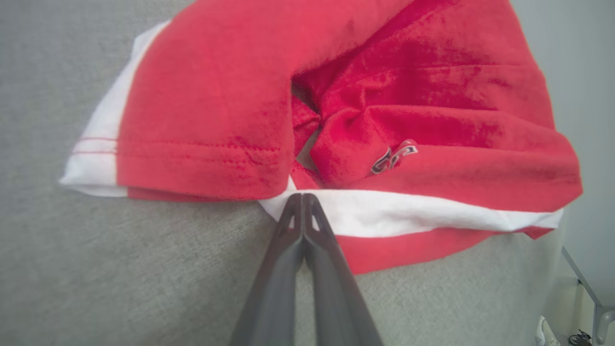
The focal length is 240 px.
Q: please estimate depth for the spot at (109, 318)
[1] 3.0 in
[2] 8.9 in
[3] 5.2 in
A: 1
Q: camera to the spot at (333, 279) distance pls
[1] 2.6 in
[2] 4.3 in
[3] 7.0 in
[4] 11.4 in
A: 1
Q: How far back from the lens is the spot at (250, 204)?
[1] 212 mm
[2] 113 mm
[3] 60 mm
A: 2
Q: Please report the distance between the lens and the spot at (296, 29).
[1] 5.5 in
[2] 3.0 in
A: 2
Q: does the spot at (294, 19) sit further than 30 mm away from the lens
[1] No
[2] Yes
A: 2
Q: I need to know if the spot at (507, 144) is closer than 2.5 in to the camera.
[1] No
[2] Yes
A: 1
